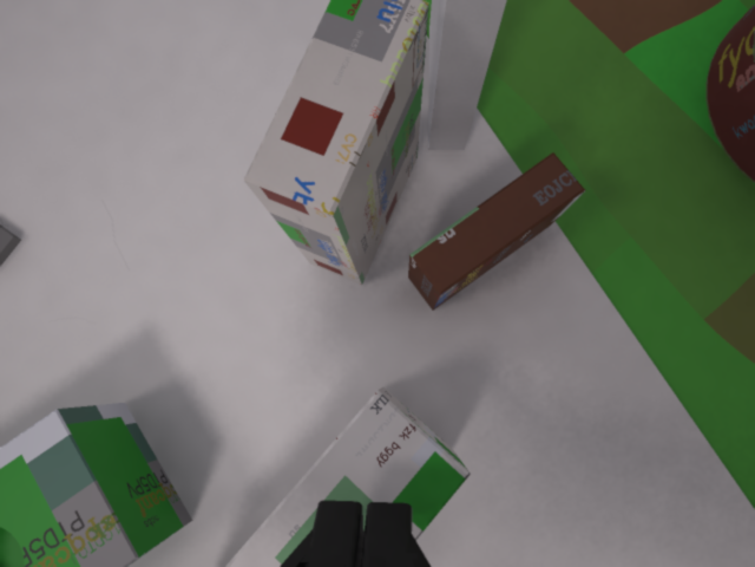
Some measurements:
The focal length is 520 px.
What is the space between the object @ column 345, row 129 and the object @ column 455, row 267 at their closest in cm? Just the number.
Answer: 1.4
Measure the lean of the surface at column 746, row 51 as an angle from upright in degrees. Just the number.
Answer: 0
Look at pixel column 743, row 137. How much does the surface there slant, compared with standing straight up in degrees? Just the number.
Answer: 0
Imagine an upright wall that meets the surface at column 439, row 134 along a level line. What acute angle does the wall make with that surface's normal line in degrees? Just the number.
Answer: 90
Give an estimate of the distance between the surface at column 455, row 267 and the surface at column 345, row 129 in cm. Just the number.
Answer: 5.7
